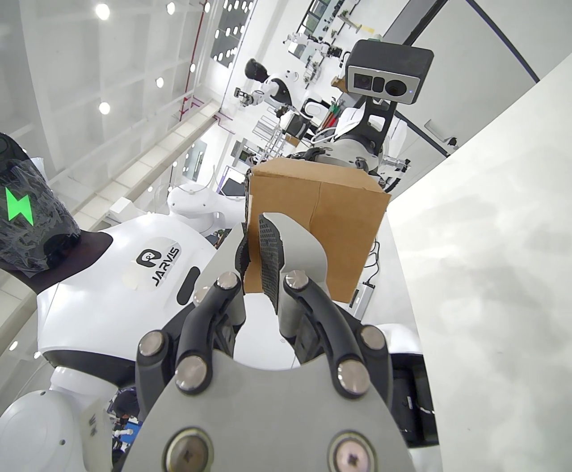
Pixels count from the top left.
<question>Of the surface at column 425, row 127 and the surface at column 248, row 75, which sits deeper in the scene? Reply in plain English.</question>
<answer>The surface at column 248, row 75, by depth.</answer>
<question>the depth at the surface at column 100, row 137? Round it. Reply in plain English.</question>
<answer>That's 426 centimetres.</answer>
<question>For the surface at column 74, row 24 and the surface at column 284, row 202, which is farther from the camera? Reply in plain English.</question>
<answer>Farther: the surface at column 74, row 24</answer>
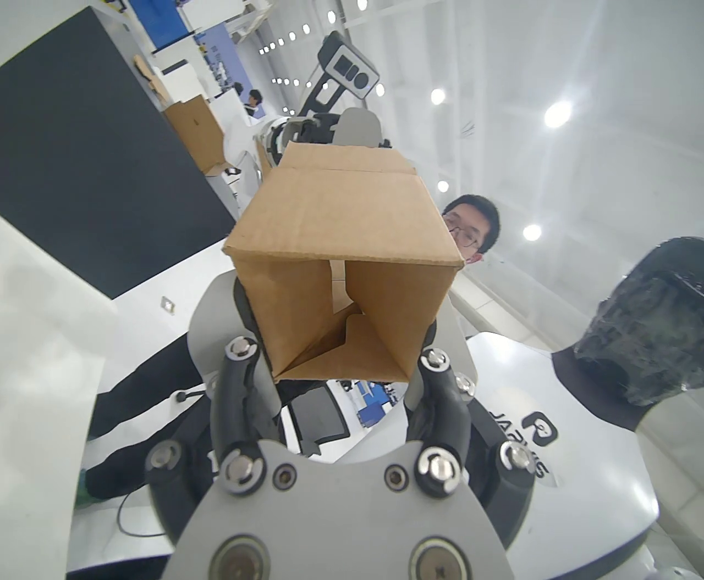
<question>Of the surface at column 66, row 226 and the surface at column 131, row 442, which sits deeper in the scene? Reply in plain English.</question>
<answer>The surface at column 131, row 442, by depth.</answer>
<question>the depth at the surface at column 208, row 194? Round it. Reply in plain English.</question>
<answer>That's 91 centimetres.</answer>
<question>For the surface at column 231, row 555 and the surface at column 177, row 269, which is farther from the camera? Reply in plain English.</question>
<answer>Farther: the surface at column 177, row 269</answer>
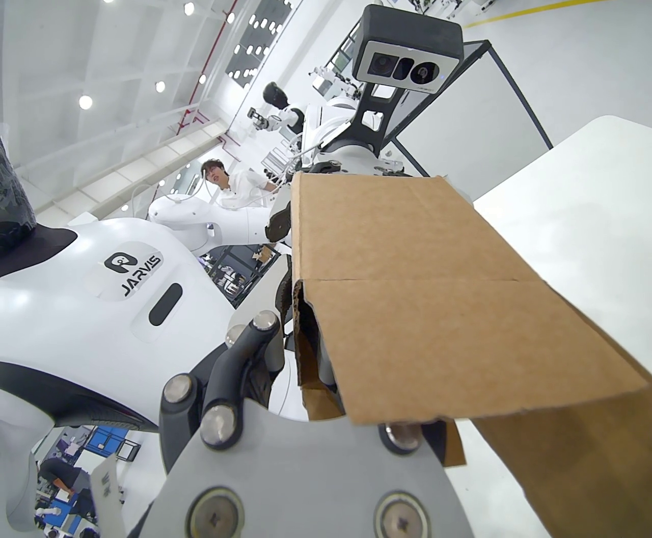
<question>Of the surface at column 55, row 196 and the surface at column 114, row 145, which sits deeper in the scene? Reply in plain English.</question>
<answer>The surface at column 114, row 145, by depth.</answer>
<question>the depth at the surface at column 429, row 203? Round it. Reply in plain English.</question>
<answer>That's 11 centimetres.</answer>
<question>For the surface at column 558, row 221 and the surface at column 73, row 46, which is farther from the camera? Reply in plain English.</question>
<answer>Farther: the surface at column 73, row 46</answer>
